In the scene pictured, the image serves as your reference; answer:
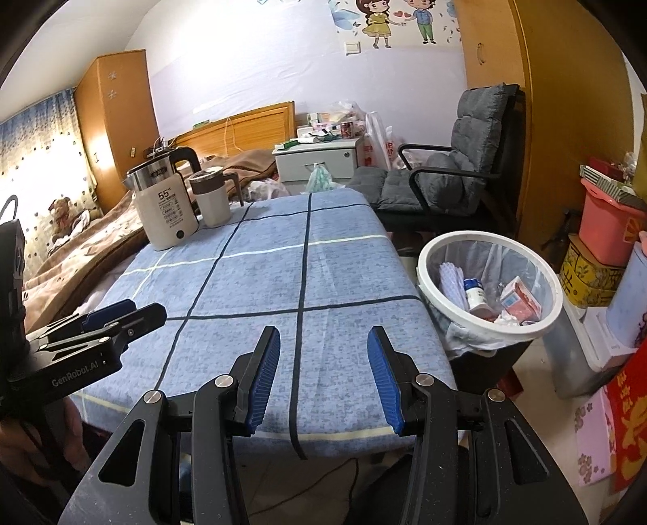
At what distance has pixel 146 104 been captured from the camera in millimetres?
1483

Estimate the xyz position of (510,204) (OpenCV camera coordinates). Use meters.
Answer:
(0.616, -0.221, 0.622)

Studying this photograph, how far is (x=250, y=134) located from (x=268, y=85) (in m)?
0.38

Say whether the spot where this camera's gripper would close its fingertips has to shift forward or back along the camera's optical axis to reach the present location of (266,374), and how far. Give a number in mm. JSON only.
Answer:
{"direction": "back", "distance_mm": 38}

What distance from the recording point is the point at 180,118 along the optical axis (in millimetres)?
1584

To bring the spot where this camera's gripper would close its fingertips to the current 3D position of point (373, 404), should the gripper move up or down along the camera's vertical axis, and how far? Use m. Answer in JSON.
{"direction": "down", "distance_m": 0.078}

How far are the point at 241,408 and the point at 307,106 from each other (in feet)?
5.42

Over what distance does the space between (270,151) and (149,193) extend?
0.99 m

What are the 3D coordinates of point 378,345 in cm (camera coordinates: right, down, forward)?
(2.4, 3.1, 9.9)

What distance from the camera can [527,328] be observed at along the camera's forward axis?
0.21m

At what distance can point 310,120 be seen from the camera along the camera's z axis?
1331mm

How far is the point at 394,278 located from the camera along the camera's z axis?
0.32m

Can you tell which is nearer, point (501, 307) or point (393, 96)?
point (501, 307)

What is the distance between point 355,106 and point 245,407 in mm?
1506

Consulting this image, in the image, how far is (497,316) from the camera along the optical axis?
302mm

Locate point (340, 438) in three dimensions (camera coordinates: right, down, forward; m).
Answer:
(0.016, 0.140, 0.174)

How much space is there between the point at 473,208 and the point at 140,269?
90.1cm

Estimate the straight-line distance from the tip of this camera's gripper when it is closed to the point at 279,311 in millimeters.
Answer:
180

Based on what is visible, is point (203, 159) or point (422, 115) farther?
point (203, 159)

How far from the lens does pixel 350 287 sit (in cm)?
32.4

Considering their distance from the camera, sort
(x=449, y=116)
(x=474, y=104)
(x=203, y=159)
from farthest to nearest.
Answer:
(x=203, y=159) > (x=449, y=116) > (x=474, y=104)

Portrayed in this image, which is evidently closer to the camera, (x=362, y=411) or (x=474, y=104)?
(x=362, y=411)

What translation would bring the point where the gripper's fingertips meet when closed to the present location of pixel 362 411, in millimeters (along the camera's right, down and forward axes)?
(33, 82, 57)

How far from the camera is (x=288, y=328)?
0.28 m

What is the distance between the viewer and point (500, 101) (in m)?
0.41

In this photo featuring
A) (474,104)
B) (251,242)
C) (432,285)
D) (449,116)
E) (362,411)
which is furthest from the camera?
(449,116)

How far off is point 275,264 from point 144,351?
24.2 centimetres
